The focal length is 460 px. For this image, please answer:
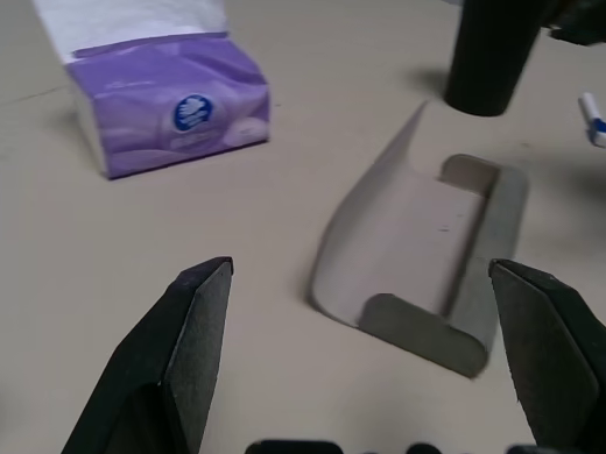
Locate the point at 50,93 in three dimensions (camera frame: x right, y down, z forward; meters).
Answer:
(-0.206, -0.109, 0.376)

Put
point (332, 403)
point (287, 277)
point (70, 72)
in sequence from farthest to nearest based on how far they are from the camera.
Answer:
point (70, 72), point (287, 277), point (332, 403)

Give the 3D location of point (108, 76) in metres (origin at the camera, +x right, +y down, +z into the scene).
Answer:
(-0.110, -0.086, 0.262)

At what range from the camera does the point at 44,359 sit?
0.19 metres

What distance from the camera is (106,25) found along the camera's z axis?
0.907ft

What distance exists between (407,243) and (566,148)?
217 mm

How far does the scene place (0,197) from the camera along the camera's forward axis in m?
0.27

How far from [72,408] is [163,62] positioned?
196 millimetres

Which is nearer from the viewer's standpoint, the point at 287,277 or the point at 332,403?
the point at 332,403

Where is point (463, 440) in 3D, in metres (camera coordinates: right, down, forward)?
(0.063, 0.084, 0.177)

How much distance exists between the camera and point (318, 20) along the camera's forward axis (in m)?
0.62

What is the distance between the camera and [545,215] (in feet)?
0.98

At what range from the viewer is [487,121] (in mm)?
409

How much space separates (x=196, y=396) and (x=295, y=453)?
0.121 feet

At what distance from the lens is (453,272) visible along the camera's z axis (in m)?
0.24

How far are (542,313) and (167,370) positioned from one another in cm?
7.3

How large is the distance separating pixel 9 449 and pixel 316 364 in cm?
11.6

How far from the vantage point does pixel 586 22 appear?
0.22 metres

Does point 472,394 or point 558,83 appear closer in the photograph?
point 472,394

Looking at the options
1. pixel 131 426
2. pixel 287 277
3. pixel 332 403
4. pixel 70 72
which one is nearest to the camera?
pixel 131 426

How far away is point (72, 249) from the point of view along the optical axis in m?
0.24

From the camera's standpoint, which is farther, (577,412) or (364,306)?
(364,306)

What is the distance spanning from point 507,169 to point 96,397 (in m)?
0.28
